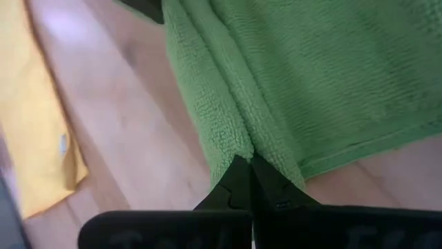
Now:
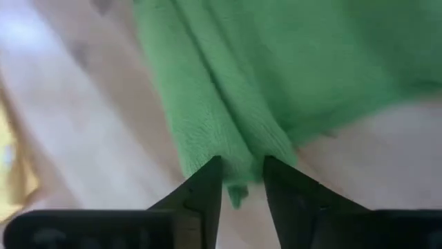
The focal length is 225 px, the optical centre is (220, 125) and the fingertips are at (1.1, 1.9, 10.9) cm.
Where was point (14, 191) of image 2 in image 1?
[68, 178]
